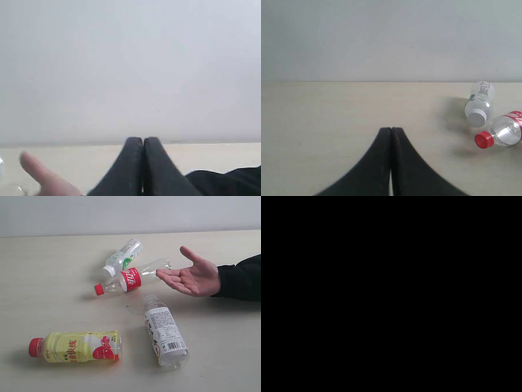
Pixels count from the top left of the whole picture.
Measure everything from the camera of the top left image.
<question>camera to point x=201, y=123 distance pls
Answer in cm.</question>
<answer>74.3</answer>
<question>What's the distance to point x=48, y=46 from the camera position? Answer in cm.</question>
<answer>65.4</answer>
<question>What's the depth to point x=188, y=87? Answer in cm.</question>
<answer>70.6</answer>
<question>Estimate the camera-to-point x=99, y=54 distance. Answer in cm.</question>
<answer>66.5</answer>
